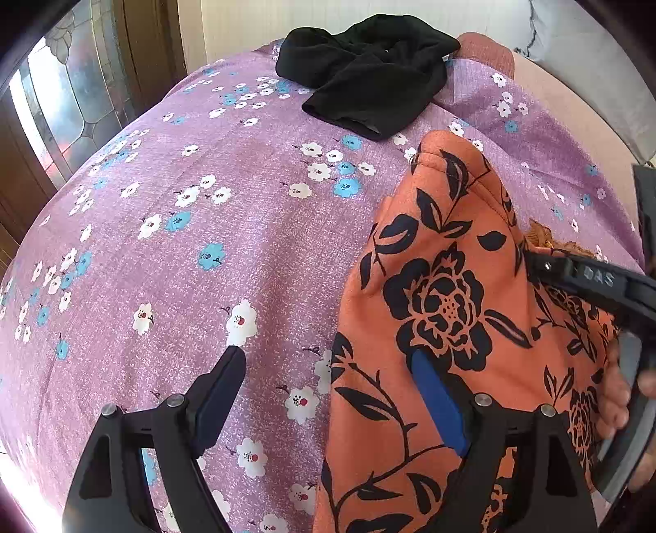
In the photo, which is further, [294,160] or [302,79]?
[302,79]

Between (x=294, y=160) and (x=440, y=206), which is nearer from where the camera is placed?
(x=440, y=206)

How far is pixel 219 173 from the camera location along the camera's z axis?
206 mm

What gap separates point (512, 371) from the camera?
109 millimetres

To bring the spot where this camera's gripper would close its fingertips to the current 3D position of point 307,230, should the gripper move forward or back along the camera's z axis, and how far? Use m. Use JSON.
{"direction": "forward", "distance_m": 0.048}

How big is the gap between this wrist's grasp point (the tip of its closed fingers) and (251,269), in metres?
0.069

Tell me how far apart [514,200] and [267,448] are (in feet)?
1.096

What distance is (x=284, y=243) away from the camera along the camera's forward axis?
169 millimetres

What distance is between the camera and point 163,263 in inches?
6.19

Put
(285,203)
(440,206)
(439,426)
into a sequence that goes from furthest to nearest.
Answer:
(285,203)
(440,206)
(439,426)

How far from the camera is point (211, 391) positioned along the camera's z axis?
77 mm

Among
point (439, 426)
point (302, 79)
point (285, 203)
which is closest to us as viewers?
point (439, 426)

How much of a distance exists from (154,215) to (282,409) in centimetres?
19.0

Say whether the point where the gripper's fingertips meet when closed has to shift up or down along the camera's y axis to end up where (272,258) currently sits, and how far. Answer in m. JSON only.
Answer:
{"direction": "up", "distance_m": 0.050}

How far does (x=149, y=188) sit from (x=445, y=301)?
0.906ft

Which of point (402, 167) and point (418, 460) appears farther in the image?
point (402, 167)

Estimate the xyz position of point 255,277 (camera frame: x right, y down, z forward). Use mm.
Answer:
(-45, -3, 153)

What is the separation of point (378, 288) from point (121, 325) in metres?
0.172

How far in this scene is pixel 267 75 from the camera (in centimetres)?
32.3

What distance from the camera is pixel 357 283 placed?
0.421 ft

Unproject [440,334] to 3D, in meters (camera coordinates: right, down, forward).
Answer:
(0.060, 0.028, 0.122)

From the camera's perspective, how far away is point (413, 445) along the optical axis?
0.097 meters

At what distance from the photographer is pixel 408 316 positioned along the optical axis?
126 millimetres

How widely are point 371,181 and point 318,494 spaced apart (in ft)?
0.764

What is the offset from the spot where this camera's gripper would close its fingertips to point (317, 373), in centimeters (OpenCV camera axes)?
(-0.5, 1.5, 0.0)

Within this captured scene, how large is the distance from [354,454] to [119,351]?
15.6 centimetres

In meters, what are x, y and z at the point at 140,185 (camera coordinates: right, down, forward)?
(-0.199, -0.103, 0.199)
